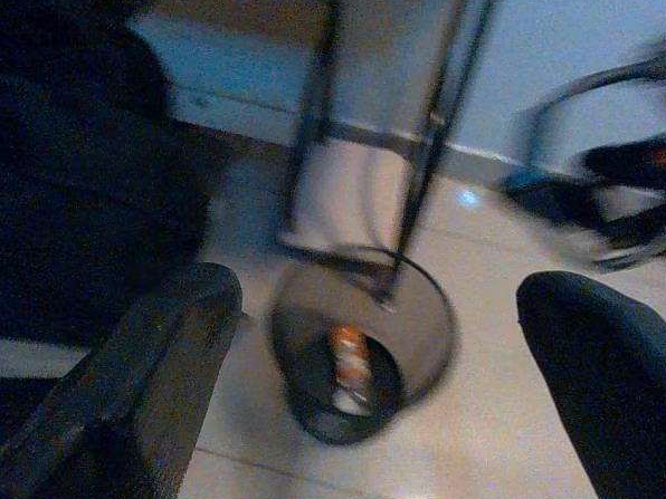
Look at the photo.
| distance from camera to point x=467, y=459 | 75.5 centimeters |
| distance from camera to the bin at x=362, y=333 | 83.9 centimeters |
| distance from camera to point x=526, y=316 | 10.0 centimeters |
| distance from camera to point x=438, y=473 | 74.0 centimeters |
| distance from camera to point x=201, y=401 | 8.5 centimeters |
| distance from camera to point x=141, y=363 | 6.3 centimeters |
